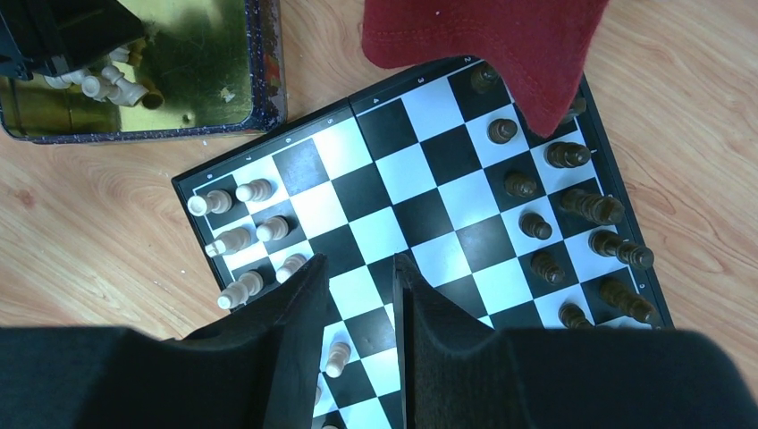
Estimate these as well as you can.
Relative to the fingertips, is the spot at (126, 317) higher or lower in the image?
lower
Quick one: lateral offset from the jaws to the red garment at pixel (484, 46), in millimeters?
right by 44mm
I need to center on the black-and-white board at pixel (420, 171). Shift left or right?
right
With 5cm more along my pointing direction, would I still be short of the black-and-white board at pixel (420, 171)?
yes
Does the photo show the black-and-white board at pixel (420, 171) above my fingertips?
yes
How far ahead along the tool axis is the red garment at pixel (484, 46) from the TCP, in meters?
approximately 0.050m
